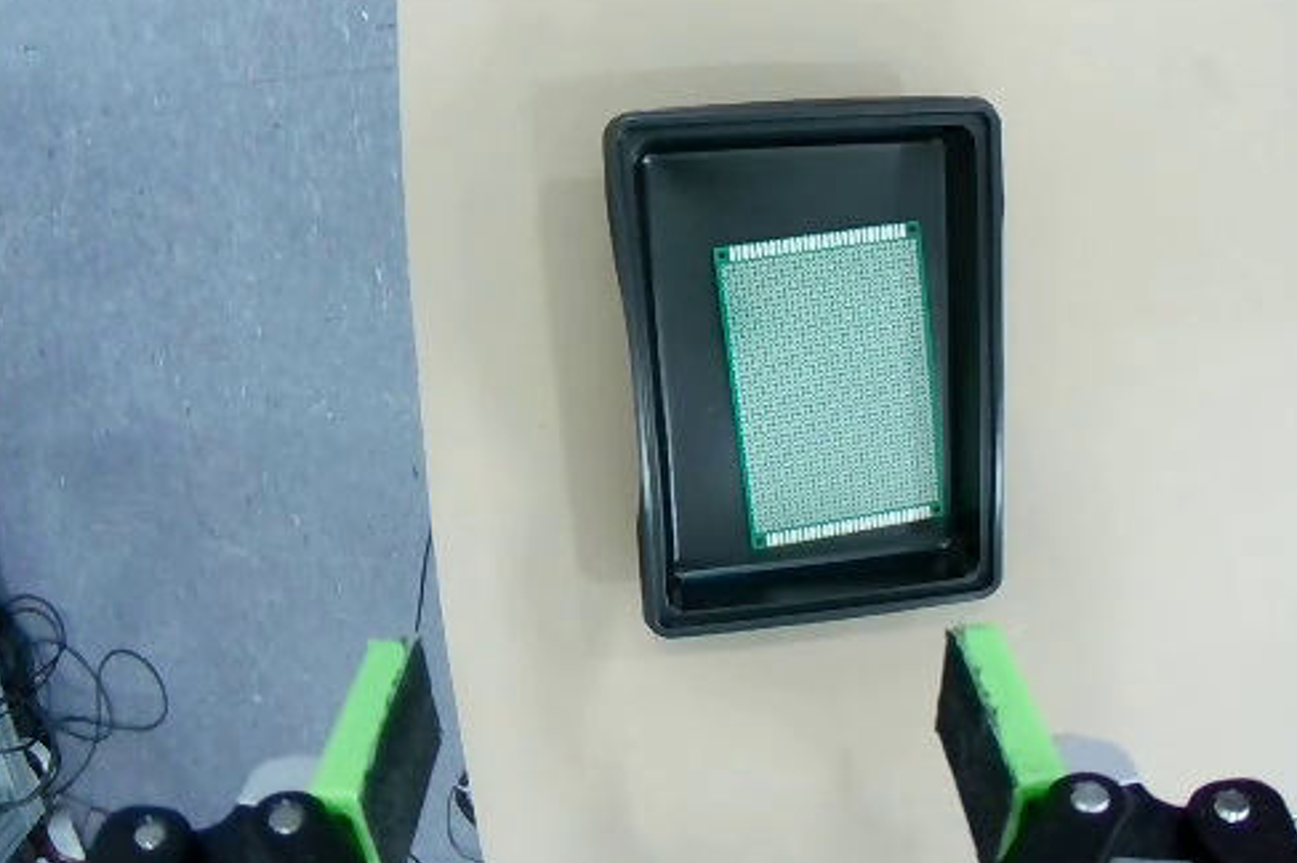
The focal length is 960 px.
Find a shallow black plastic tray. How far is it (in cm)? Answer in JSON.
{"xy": [701, 182], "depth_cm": 34.2}
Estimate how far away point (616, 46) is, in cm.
33.5
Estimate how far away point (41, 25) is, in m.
1.069
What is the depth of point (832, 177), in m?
0.346
